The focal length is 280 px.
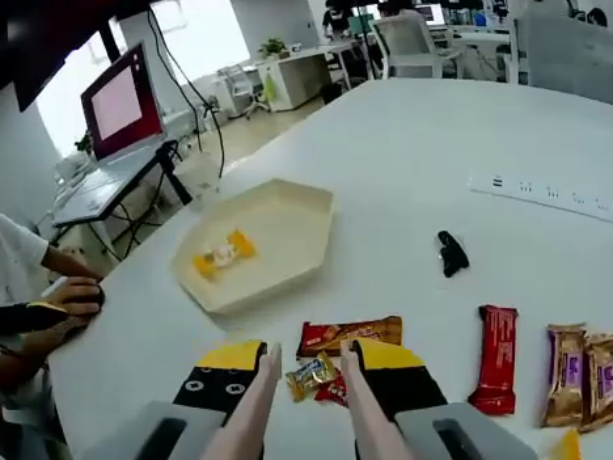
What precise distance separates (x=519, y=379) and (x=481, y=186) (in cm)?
24.9

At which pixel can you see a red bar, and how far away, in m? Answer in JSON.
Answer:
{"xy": [497, 359], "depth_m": 0.149}

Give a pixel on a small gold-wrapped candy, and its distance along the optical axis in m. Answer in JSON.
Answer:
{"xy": [308, 379], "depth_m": 0.193}

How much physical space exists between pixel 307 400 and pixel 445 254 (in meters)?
0.182

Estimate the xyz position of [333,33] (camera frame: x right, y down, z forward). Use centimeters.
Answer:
(40.5, -300.4, 345.4)

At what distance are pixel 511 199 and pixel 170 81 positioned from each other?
16.123ft

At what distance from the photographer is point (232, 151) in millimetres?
3064

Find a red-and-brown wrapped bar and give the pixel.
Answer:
(350,336)

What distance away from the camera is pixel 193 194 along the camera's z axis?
440mm

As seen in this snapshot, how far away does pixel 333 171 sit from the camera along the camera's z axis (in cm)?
43.7

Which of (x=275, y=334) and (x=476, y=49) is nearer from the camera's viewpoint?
(x=275, y=334)

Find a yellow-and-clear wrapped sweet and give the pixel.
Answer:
(222, 253)

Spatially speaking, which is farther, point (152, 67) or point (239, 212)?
point (152, 67)

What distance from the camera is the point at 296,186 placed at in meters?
0.368

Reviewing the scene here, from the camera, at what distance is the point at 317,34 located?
5174 millimetres

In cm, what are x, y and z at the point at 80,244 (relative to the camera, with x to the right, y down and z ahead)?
(-257.6, 21.4, 237.9)

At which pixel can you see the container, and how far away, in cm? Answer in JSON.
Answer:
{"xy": [261, 232], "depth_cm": 35.7}

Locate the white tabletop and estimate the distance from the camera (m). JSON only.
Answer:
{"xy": [465, 138], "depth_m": 0.408}

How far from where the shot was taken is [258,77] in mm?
3874

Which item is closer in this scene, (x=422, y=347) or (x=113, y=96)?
(x=422, y=347)

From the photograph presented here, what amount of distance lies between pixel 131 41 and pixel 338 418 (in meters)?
5.054

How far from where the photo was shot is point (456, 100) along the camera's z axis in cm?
55.7

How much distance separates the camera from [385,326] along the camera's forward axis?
207mm
